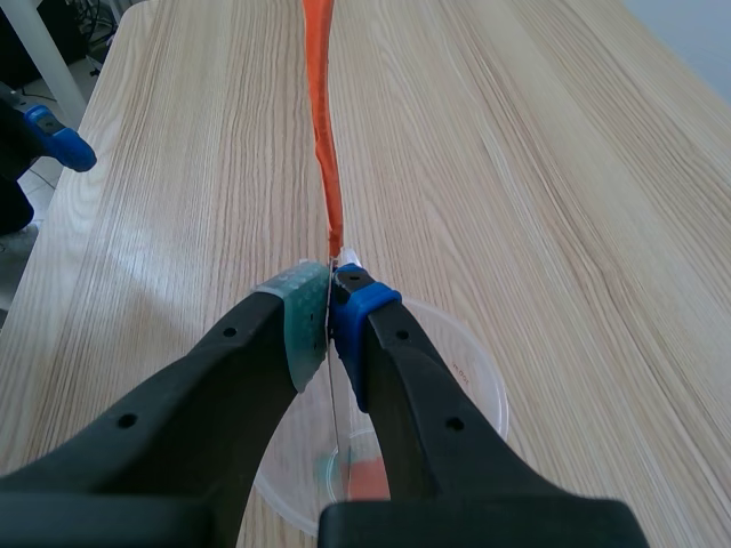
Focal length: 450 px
am i right that the spot at pixel (142, 70) is further from camera than the spot at pixel (400, 513)
Options: No | Yes

Yes

So how much further back is the spot at pixel (237, 267) than the spot at pixel (256, 413), then?
Options: 8 cm | 21 cm | 13 cm

21 cm

Which sits closer to the camera, the spot at pixel (27, 37) or the spot at pixel (273, 373), in this frame?
Options: the spot at pixel (27, 37) | the spot at pixel (273, 373)

the spot at pixel (273, 373)

How far is it from the spot at pixel (620, 357) over to the spot at pixel (256, 413)?
Options: 8 cm | 14 cm | 25 cm

25 cm

How far is the spot at pixel (620, 357) from where the picture was taken?
Options: 27 cm | 57 cm

27 cm

Give me the direct distance from the spot at pixel (142, 70) to the spot at pixel (273, 373).
Options: 21 cm | 45 cm

45 cm

